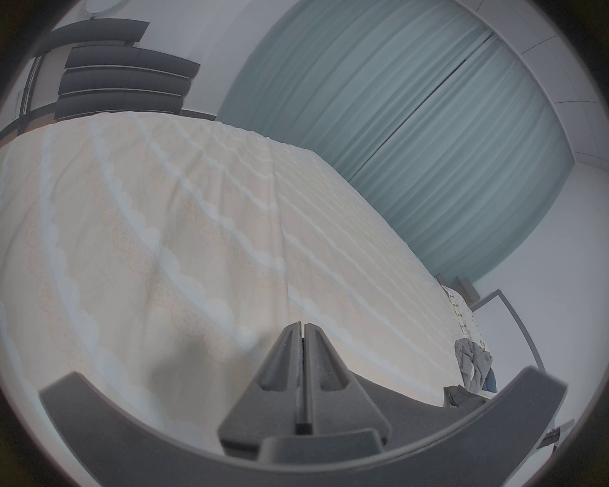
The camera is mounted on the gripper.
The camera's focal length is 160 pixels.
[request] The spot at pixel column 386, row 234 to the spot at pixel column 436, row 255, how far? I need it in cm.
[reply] The distance separating the spot at pixel column 386, row 234 and the spot at pixel column 436, row 255 is roughly 106.5 cm.
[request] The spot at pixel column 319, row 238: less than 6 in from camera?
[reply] No.
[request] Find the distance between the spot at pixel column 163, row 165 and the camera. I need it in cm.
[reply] The spot at pixel column 163, row 165 sits 15.6 cm from the camera.
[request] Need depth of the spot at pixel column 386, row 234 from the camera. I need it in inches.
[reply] The camera sees the spot at pixel column 386, row 234 at a depth of 28.6 in.
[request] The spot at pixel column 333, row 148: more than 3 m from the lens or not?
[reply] No.
